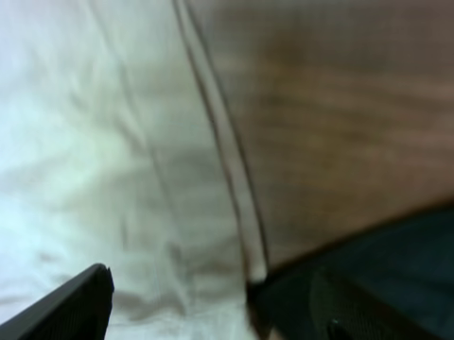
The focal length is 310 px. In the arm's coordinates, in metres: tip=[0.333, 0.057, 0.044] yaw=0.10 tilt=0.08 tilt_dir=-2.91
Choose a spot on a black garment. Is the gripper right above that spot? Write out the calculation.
Black garment: at (441, 246)
Going straight down, the gripper lands at: (221, 193)
Error right in the image ≈ 0.101 m
Error up in the image ≈ -0.018 m
Image right, in the arm's axes = (cos(yaw), sin(yaw)) = (cos(0.10), sin(0.10)) = (0.995, 0.100)
Image up, in the arm's axes = (-sin(yaw), cos(yaw)) = (-0.100, 0.995)
Move = error right * image right + error up * image up = 0.101 * (0.995, 0.100) + (-0.018) * (-0.100, 0.995) = (0.102, -0.008) m
New position = tip + move = (0.333, 0.057) + (0.102, -0.008) = (0.435, 0.049) m
Distance to move = sqrt(0.102^2 + (-0.008)^2) = 0.102 m
Lined up (within 0.02 m)? 0.102 >= 0.02, so no
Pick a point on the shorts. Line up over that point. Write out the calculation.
Shorts: at (53, 123)
Going straight down, the gripper lands at: (221, 193)
Error right in the image ≈ -0.077 m
Error up in the image ≈ 0.031 m
Image right, in the arm's axes = (cos(yaw), sin(yaw)) = (cos(0.10), sin(0.10)) = (0.995, 0.100)
Image up, in the arm's axes = (-sin(yaw), cos(yaw)) = (-0.100, 0.995)
Move = error right * image right + error up * image up = -0.077 * (0.995, 0.100) + 0.031 * (-0.100, 0.995) = (-0.080, 0.023) m
New position = tip + move = (0.333, 0.057) + (-0.080, 0.023) = (0.253, 0.080) m
Distance to move = sqrt((-0.080)^2 + 0.023^2) = 0.083 m
Already lined up (within 0.02 m)? 0.083 >= 0.02, so no
